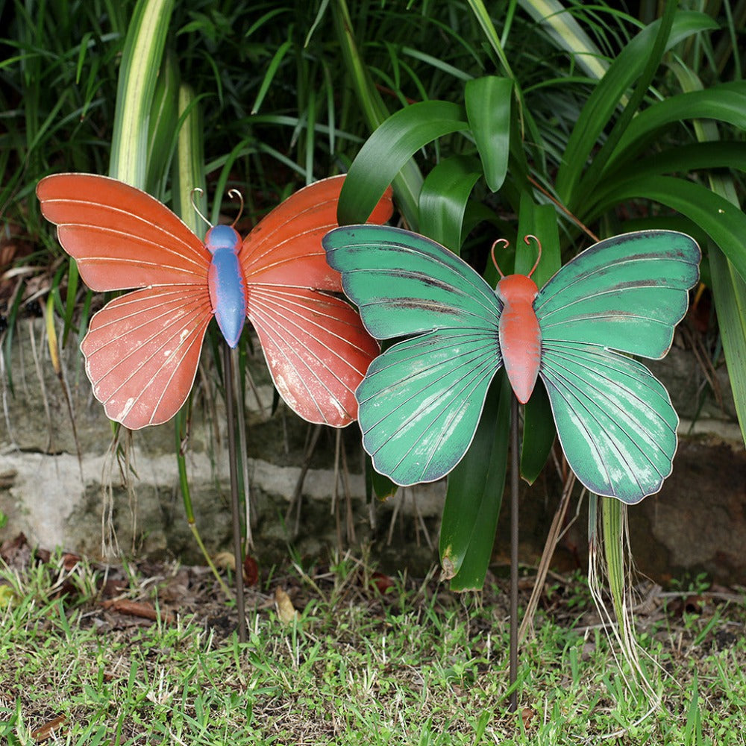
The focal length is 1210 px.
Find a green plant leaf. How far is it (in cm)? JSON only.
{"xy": [477, 494], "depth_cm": 122.9}
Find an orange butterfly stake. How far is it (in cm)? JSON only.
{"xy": [204, 290], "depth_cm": 122.8}
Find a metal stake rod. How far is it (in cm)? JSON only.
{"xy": [513, 550], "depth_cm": 118.9}
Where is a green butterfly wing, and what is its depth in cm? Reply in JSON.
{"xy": [603, 378], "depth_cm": 115.6}
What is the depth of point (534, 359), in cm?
114.8
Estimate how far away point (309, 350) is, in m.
1.227
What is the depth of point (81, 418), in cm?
154.2
